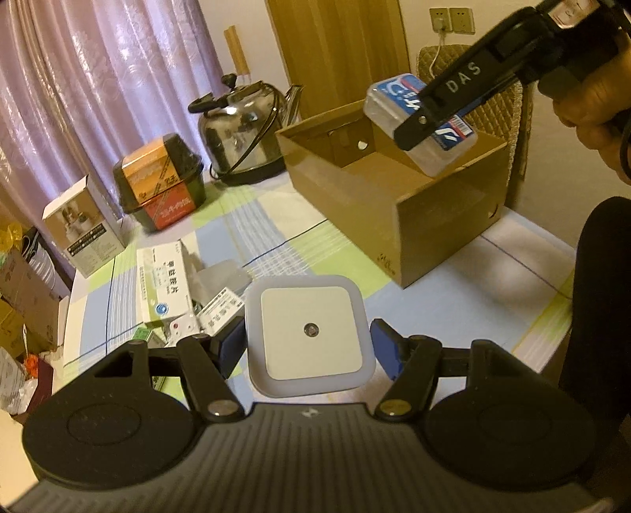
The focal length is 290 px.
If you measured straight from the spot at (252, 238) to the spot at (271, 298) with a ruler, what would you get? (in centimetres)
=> 38.1
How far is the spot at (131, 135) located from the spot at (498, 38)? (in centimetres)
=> 166.5
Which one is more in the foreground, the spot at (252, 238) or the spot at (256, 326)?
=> spot at (256, 326)
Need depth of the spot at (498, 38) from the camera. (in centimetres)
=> 8.3
